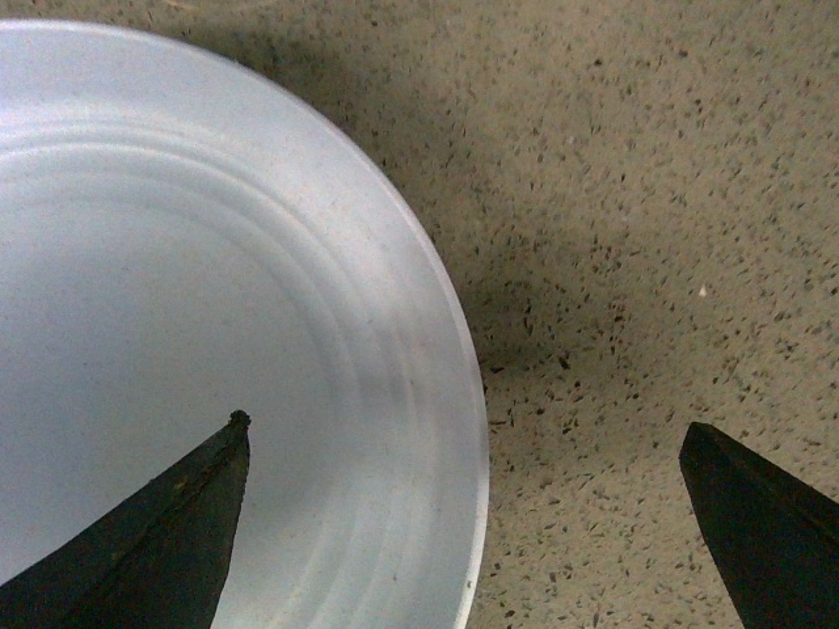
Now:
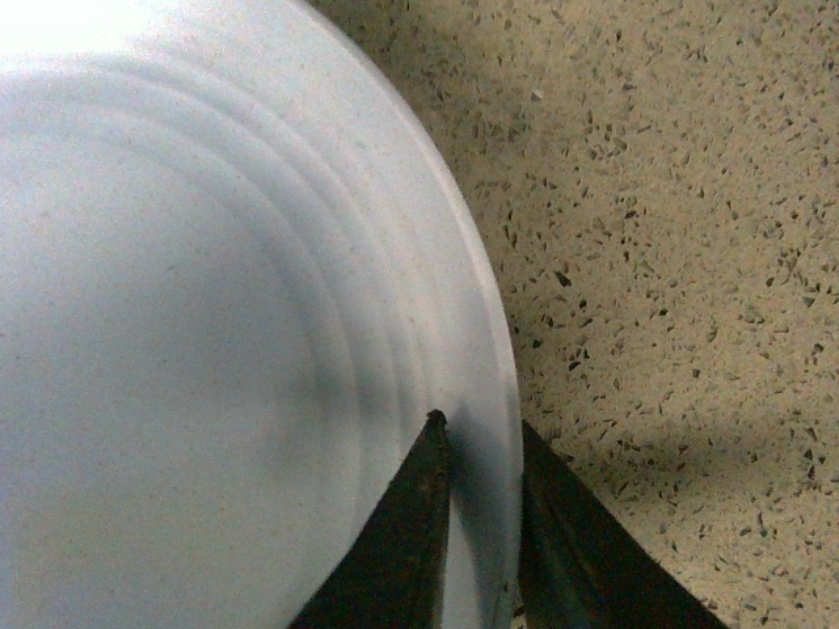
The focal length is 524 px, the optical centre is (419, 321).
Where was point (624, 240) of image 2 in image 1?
[612, 338]
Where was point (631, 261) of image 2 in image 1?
[615, 355]
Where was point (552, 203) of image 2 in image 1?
[561, 304]
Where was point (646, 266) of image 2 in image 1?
[627, 360]
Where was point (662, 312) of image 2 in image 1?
[635, 396]
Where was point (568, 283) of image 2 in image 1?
[567, 367]
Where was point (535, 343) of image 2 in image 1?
[539, 411]
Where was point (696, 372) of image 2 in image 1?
[655, 444]
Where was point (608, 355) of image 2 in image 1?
[593, 425]
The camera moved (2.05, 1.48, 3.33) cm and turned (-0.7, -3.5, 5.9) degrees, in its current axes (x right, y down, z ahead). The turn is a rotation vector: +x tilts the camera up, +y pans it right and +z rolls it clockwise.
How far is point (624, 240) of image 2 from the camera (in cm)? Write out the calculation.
Match in image 1: (612, 338)
Lens distortion: small
With the camera's turn undone = (612, 338) rotated by (0.7, 3.5, -5.9) degrees = (650, 310)
Parallax in y = 310 - 240 = 70 px
Pixels from centre = 310 - 321 = -11 px
Depth = (focal length * move down - pixels from centre * move ahead) / parallax = (524 * 1.48 - (-11) * 3.33) / 70 = (775.52 - (-36.63)) / 70 = 812.15 / 70 = 11.6 cm
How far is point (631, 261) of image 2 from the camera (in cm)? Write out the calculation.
Match in image 1: (615, 355)
Lens distortion: small
With the camera's turn undone = (615, 355) rotated by (0.7, 3.5, -5.9) degrees = (654, 327)
Parallax in y = 327 - 261 = 66 px
Pixels from centre = 327 - 321 = 6 px
Depth = (focal length * move down - pixels from centre * move ahead) / parallax = (524 * 1.48 - 6 * 3.33) / 66 = (775.52 - 19.98) / 66 = 755.54 / 66 = 11.4 cm
